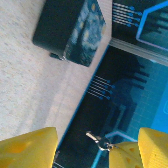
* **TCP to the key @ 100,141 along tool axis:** 0.037 m
